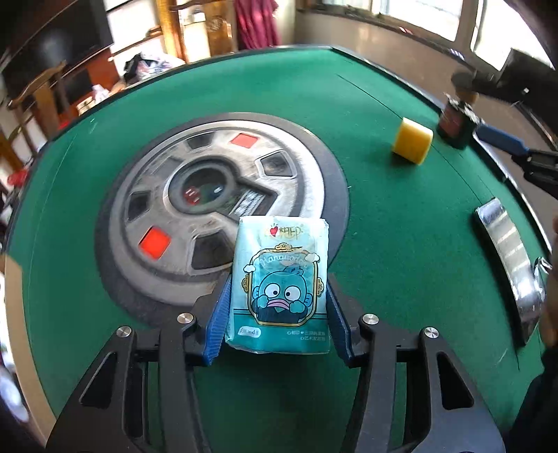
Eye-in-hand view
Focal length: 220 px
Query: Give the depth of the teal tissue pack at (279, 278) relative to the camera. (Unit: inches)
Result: Maybe 4.1in.
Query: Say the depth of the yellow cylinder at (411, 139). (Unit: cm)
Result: Maybe 16.4cm.
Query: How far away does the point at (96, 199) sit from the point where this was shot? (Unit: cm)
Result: About 17.1cm from the camera.
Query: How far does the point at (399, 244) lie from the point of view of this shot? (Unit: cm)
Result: It's 14.0cm away.
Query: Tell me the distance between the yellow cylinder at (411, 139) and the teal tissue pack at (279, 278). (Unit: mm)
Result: 179mm
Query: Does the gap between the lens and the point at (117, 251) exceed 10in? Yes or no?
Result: no
